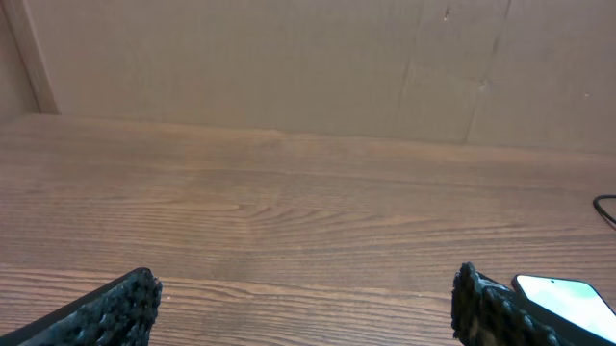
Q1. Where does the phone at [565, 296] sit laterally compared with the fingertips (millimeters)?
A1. 247 mm right.

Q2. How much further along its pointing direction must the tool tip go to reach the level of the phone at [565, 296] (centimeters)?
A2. 14.5 cm.

